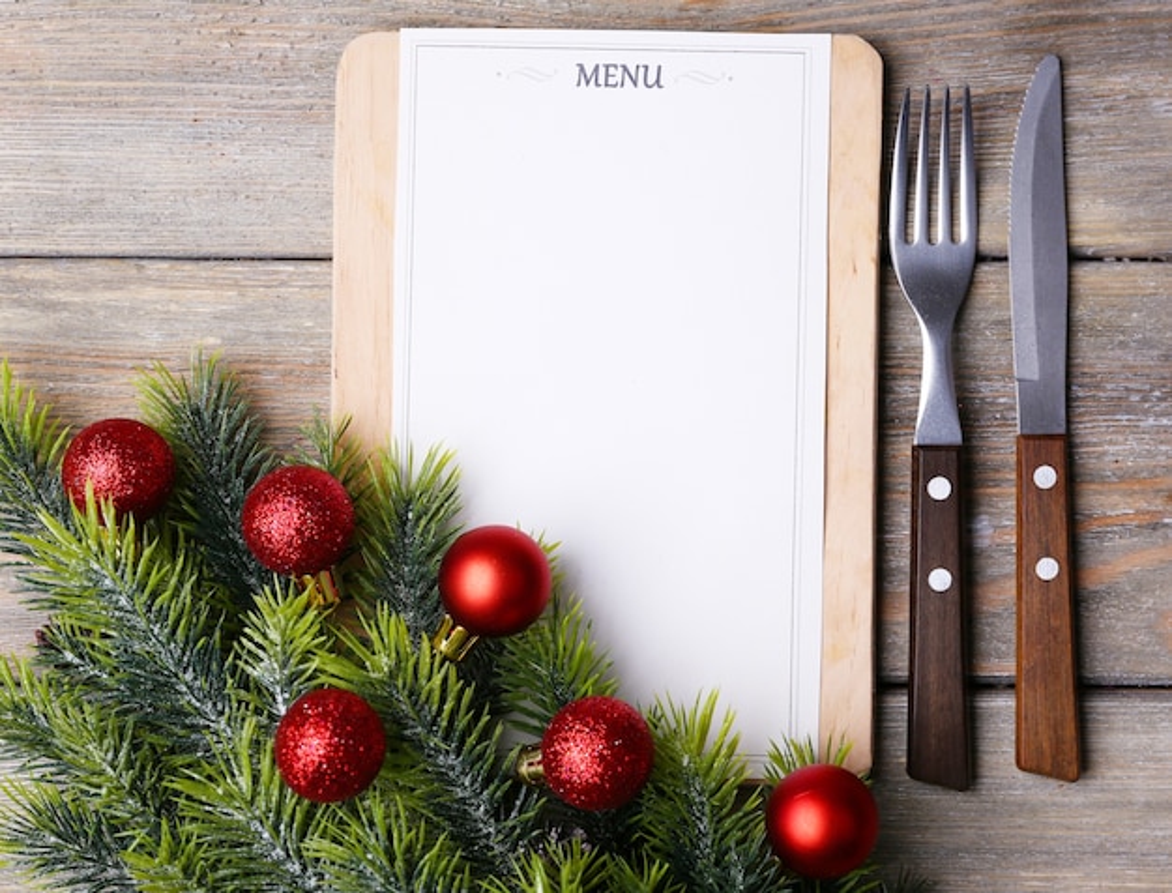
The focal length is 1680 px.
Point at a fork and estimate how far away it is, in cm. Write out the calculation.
Location: (938, 442)
Edge pixels: (927, 94), (944, 785)
Span in pixels = sqrt((944 - 927)^2 + (785 - 94)^2) = 691 px
Actual span ≈ 20.8 cm
Distance from the camera = focal length * actual span / span in pixels = 1680 * 20.8 / 691 = 50.6 cm
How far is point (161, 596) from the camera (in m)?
0.456
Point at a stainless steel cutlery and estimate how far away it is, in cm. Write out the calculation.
Location: (1043, 433)
Edge pixels: (1038, 68), (1054, 775)
Span in pixels = sqrt((1054 - 1038)^2 + (775 - 68)^2) = 707 px
Actual span ≈ 21.3 cm
Distance from the camera = focal length * actual span / span in pixels = 1680 * 21.3 / 707 = 50.6 cm
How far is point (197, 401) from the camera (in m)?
0.508
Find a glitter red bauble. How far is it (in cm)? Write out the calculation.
Location: (330, 746)
Edge pixels: (307, 798), (351, 691)
Span in pixels = sqrt((351 - 307)^2 + (798 - 691)^2) = 116 px
Actual span ≈ 3.0 cm
Distance from the camera = focal length * actual span / span in pixels = 1680 * 3.0 / 116 = 43.4 cm
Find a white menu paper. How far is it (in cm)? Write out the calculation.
Location: (629, 334)
Edge pixels: (551, 36), (753, 761)
Span in pixels = sqrt((753 - 551)^2 + (761 - 36)^2) = 753 px
Actual span ≈ 23.0 cm
Distance from the camera = focal length * actual span / span in pixels = 1680 * 23.0 / 753 = 51.3 cm
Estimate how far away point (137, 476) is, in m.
0.475
